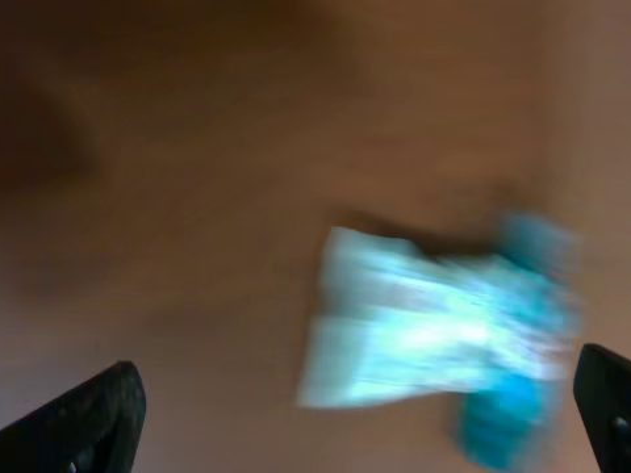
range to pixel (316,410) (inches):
8.4
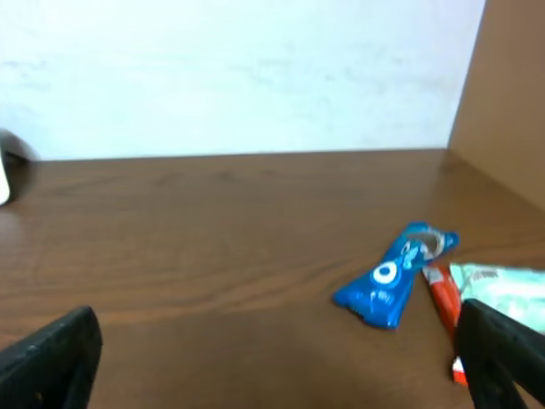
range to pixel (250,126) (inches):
24.0
